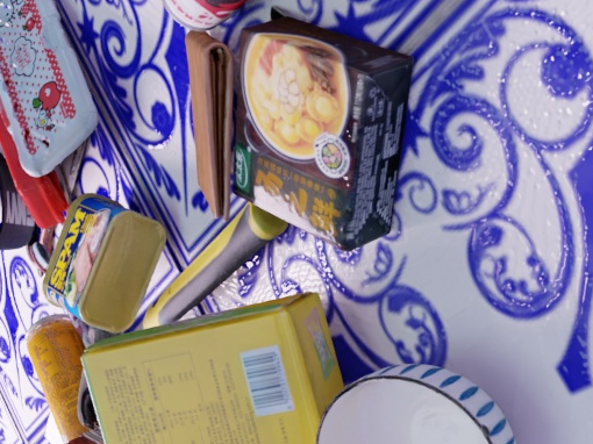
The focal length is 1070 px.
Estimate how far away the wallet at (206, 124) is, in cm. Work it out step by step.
Edge pixels: (206, 32), (223, 217)
Physical size across the view ≈ 12.5 cm
Apparent size = sqrt((223 - 206)^2 + (217 - 32)^2) = 186 px
Distance = focal length * physical size / apparent size = 1070 * 12.5 / 186 = 71.9 cm
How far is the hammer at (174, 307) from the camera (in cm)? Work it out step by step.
Edge pixels: (268, 213), (78, 412)
Physical size across the view ≈ 21.6 cm
Apparent size = sqrt((268 - 78)^2 + (412 - 213)^2) = 275 px
Distance = focal length * physical size / apparent size = 1070 * 21.6 / 275 = 84.0 cm
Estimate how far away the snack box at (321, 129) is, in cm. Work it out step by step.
Edge pixels: (324, 28), (325, 241)
Physical size across the view ≈ 13.1 cm
Apparent size = sqrt((325 - 324)^2 + (241 - 28)^2) = 213 px
Distance = focal length * physical size / apparent size = 1070 * 13.1 / 213 = 65.8 cm
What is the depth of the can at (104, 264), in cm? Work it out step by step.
Edge pixels: (123, 207), (78, 320)
Physical size across the view ≈ 9.9 cm
Apparent size = sqrt((123 - 78)^2 + (320 - 207)^2) = 122 px
Distance = focal length * physical size / apparent size = 1070 * 9.9 / 122 = 86.8 cm
